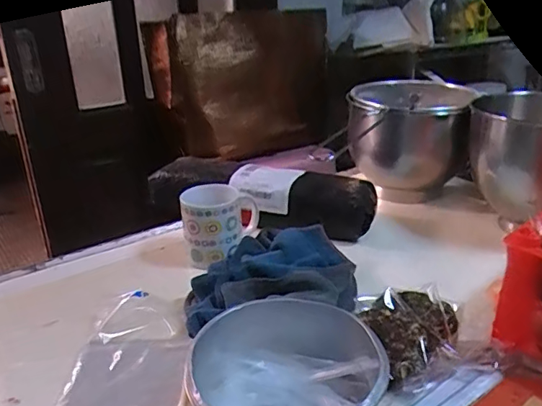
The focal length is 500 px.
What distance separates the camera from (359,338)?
488mm

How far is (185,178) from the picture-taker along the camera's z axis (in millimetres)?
856

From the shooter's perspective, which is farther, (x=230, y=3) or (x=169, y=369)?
(x=230, y=3)

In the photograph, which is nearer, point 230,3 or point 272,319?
point 272,319

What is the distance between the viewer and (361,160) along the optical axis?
3.119 feet

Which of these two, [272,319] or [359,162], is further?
[359,162]

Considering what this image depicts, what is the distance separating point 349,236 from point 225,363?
0.339 metres

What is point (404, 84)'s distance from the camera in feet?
3.270

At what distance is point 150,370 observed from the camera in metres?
0.497

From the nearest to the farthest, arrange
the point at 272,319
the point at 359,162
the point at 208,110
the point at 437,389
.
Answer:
the point at 437,389
the point at 272,319
the point at 359,162
the point at 208,110

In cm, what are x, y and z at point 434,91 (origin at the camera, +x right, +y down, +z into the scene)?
(32.7, -22.3, 100.5)

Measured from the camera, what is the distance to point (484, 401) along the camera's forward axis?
0.411 m

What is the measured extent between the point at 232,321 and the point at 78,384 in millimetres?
160

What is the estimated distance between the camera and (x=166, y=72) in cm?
169.1

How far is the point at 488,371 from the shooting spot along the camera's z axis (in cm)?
43.9

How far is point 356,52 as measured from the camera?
1.739 meters

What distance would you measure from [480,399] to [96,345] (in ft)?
1.233

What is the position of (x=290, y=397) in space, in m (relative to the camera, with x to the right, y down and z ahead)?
(0.017, 0.169, 0.436)

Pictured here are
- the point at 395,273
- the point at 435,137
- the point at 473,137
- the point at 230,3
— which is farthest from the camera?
the point at 230,3

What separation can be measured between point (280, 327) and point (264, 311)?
0.075 feet

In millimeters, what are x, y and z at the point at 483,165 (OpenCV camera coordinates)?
(325, -57, 767)

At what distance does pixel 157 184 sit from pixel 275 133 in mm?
602

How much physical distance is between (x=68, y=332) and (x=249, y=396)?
0.249m
